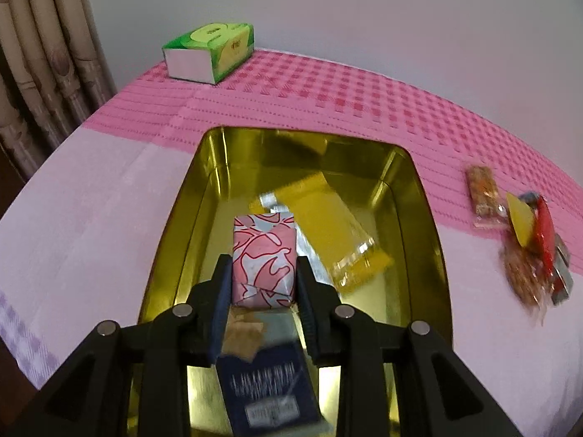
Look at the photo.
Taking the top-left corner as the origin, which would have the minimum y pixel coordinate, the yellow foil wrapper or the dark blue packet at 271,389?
the yellow foil wrapper

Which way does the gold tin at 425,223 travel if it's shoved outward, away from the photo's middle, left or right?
right

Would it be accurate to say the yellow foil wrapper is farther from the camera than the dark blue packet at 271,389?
yes

